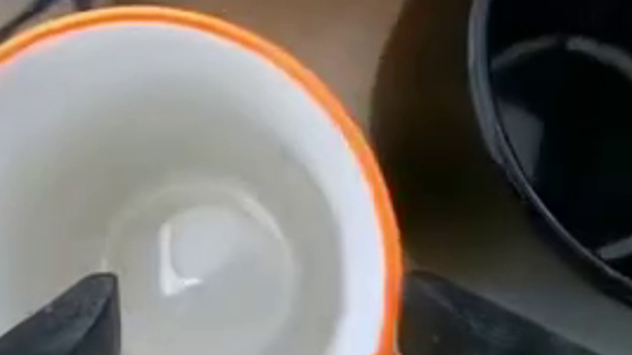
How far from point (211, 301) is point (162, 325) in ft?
0.039

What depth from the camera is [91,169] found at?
14.8cm

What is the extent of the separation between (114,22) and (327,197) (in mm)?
47

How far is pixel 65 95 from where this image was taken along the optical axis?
131 millimetres

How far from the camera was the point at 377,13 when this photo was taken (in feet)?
0.775

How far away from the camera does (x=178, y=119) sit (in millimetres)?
144

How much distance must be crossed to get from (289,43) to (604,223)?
10.0 cm

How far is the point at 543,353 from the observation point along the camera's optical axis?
0.081 m

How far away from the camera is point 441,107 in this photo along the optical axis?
0.129 m

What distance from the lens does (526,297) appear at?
133mm

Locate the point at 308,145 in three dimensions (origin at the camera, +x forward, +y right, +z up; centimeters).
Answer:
(13.1, -0.2, 0.5)

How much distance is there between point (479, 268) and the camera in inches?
5.44

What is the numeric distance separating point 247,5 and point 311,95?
12.4 cm

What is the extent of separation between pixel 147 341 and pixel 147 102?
2.11 inches

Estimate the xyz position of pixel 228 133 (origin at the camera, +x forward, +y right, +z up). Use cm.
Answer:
(14.5, -1.7, 0.8)

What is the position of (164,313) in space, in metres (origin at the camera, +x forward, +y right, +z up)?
(0.162, -0.033, -0.029)

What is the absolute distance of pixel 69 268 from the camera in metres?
0.155
